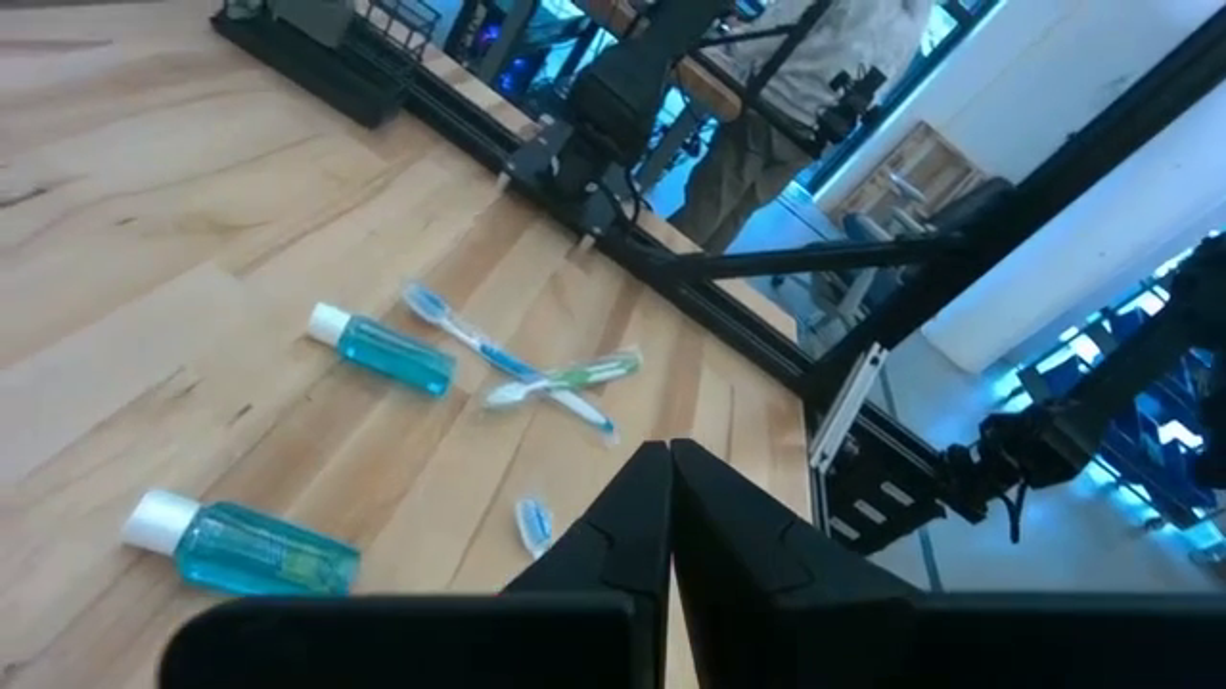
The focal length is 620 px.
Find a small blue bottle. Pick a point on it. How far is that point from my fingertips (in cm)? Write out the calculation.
Where the fingertips would meet: pixel (674, 458), depth ~ 11.0 cm
Small blue bottle: pixel (368, 343), depth ~ 37.5 cm
Ahead = object depth - fingertip depth = 37.5 - 11.0 = 26.5 cm
Right of the fingertips ~ -16.1 cm
Down from the fingertips ~ -2.3 cm
Total distance = sqrt(ahead**2 + right**2 + down**2) = sqrt(26.5**2 + (-16.1)**2 + (-2.3)**2) = 31.1 cm
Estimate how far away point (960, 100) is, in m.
3.869
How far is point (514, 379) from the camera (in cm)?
45.7
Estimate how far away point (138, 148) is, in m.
0.393
